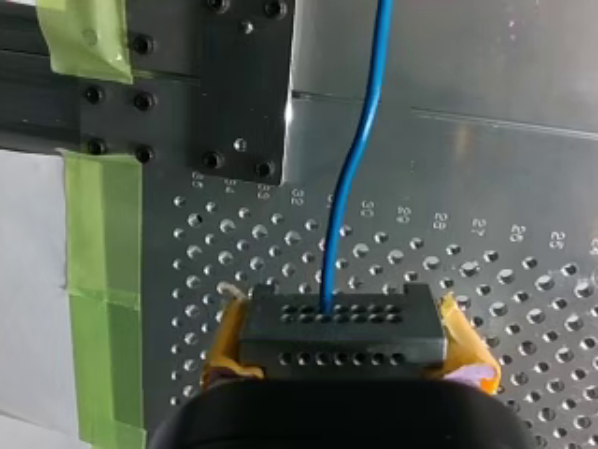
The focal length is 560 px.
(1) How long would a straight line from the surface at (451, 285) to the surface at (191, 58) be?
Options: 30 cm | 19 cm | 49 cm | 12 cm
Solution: 19 cm
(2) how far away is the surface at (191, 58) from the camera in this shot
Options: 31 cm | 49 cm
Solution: 31 cm
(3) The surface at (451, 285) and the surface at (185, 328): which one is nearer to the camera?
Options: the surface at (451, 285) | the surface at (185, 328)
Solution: the surface at (451, 285)
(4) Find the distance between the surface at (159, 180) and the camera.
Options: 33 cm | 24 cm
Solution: 33 cm
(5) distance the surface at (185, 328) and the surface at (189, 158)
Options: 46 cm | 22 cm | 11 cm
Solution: 11 cm
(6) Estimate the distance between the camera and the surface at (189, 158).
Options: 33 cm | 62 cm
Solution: 33 cm
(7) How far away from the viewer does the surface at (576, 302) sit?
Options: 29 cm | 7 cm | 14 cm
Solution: 29 cm
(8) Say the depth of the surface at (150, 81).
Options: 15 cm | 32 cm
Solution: 32 cm
